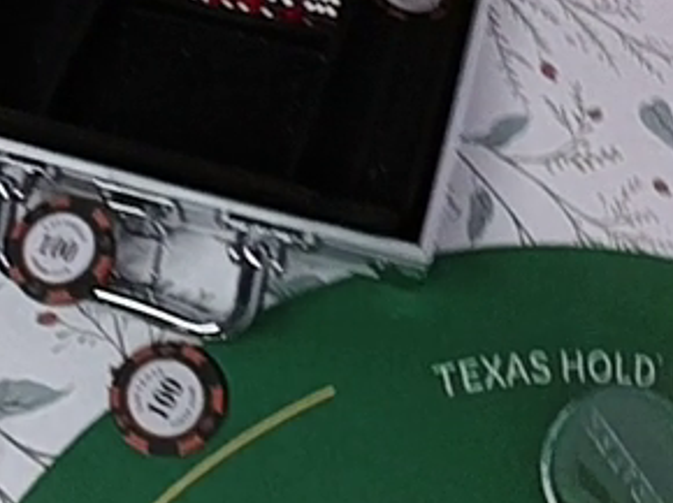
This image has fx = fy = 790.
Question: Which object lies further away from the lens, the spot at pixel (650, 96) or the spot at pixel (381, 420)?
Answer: spot at pixel (650, 96)

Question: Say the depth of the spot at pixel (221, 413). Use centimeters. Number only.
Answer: 26.3

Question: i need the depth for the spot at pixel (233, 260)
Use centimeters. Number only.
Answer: 25.9

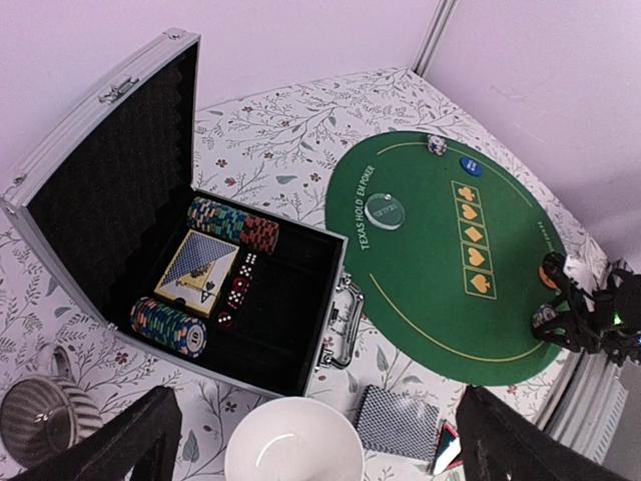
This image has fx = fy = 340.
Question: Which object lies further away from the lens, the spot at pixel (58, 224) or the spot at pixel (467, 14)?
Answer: spot at pixel (467, 14)

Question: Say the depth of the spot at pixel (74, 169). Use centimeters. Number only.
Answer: 17.7

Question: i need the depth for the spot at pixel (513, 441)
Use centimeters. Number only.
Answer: 6.1

